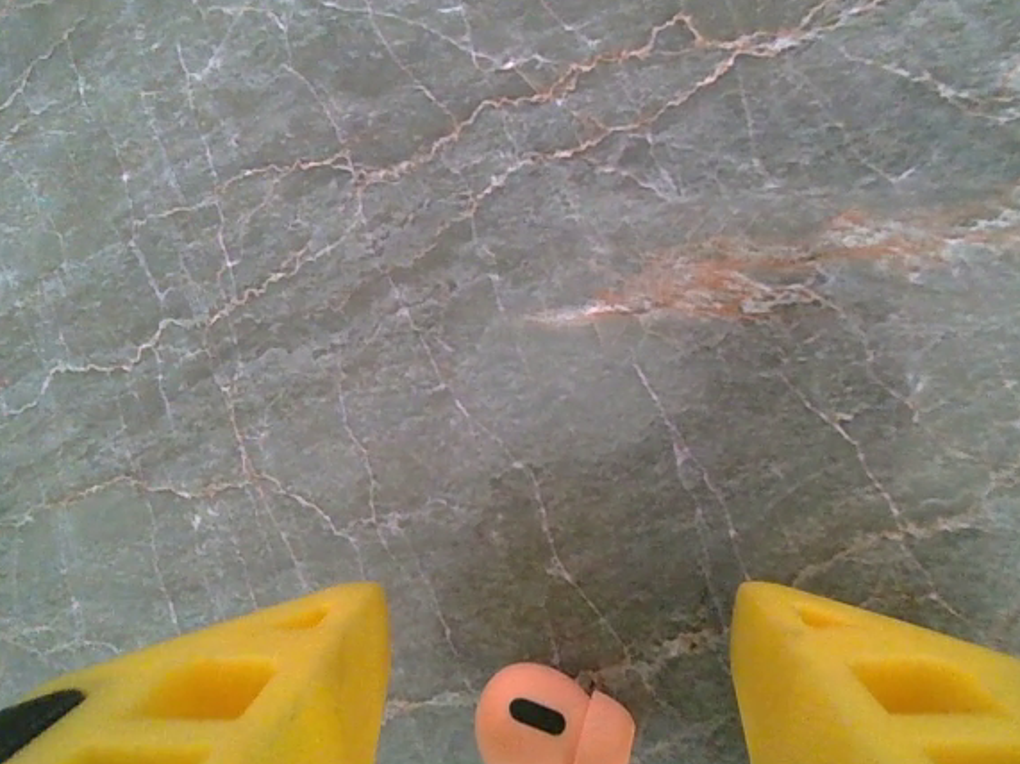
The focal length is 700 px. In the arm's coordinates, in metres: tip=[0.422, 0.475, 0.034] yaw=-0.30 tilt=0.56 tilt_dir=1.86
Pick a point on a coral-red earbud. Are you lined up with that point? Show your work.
Coral-red earbud: pixel (549, 729)
Going straight down, the gripper lands at: (579, 596)
Offset right in the image: about -0.001 m
Offset up in the image: about -0.014 m
Image right, in the arm's axes = (cos(yaw), sin(yaw)) = (cos(-0.30), sin(-0.30)) = (0.955, -0.296)
Image up, in the arm's axes = (-sin(yaw), cos(yaw)) = (0.296, 0.955)
Move = offset right * image right + offset up * image up = -0.001 * (0.955, -0.296) + (-0.014) * (0.296, 0.955) = (-0.005, -0.013) m
New position = tip + move = (0.422, 0.475) + (-0.005, -0.013) = (0.417, 0.462) m
Length of the move = sqrt((-0.005)^2 + (-0.013)^2) = 0.014 m
Lined up (within 0.02 m)? 0.014 < 0.02, so yes
